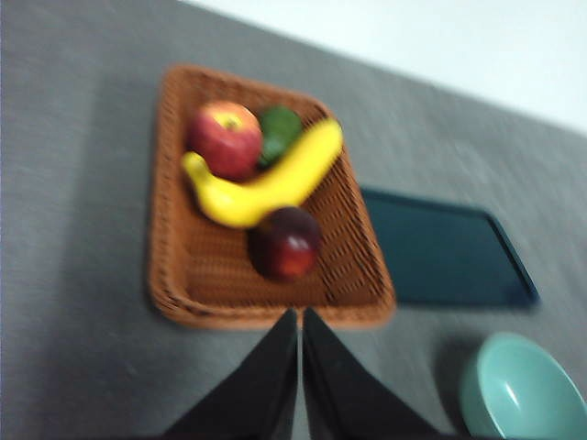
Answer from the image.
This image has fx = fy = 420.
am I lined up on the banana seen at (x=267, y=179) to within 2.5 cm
No.
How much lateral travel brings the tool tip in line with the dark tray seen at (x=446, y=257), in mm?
176 mm right.
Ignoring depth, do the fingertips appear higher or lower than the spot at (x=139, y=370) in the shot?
Higher.
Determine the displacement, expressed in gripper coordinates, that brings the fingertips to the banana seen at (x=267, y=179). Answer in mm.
32 mm left, 30 mm down, 277 mm forward.
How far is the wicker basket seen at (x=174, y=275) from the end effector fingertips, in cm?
19.0 cm.
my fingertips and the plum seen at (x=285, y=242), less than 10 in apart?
Yes.
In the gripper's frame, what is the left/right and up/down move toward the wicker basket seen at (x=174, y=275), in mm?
89 mm left, 67 mm down.
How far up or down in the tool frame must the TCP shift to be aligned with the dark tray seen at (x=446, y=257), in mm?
148 mm down.
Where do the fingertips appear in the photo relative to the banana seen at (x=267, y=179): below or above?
Below.
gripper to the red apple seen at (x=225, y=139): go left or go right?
Left.
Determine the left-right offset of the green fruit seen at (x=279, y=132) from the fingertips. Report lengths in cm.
2.3 cm left.
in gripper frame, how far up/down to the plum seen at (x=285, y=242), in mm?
63 mm down.
